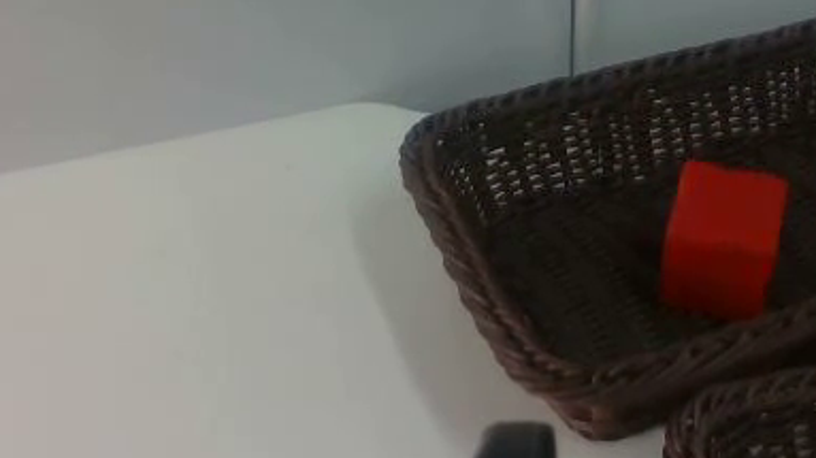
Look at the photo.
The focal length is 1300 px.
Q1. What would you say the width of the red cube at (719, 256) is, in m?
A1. 0.047 m.

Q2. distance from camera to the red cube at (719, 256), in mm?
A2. 566 mm.

